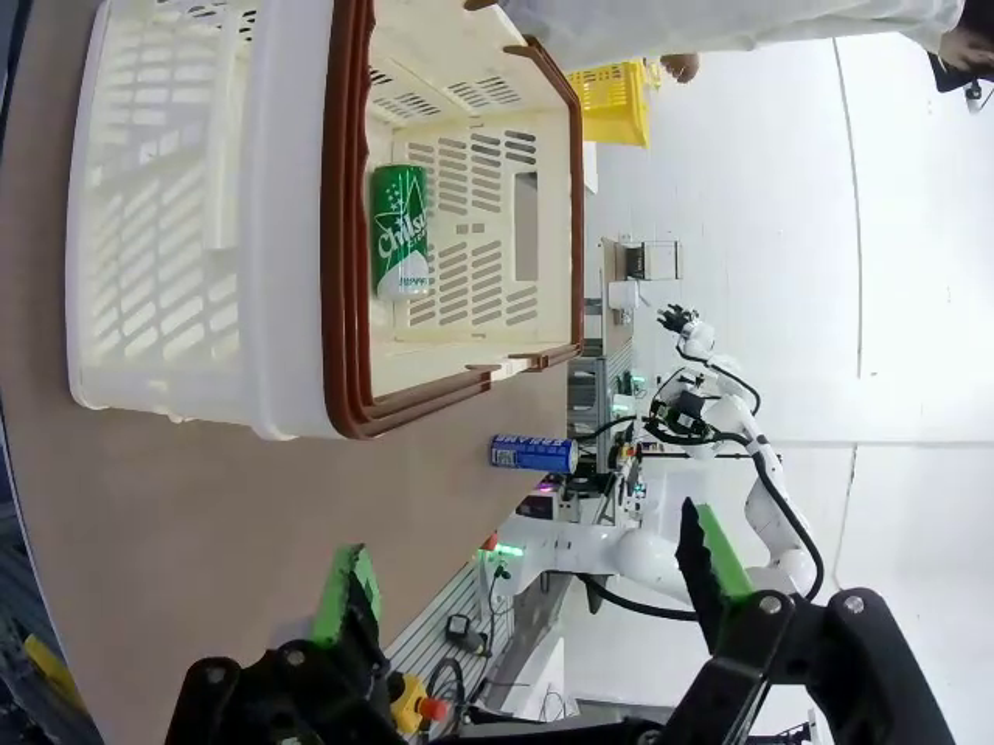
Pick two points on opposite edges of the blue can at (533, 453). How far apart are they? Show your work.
Actual size ≈ 13.7 cm
Edges: (490, 450), (579, 457)
Size in pixels = √((579 - 490)² + (457 - 450)²) = 89 px
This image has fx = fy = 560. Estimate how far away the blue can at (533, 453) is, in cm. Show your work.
Distance = focal length × actual size / size in pixels = 560 × 13.7 / 89 = 86.2 cm
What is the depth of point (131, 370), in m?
0.229
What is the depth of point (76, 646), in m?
0.242
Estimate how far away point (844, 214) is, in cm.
358.0
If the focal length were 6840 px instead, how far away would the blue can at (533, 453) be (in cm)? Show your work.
Distance = focal length × actual size / size in pixels = 6840 × 13.7 / 89 = 1052.9 cm
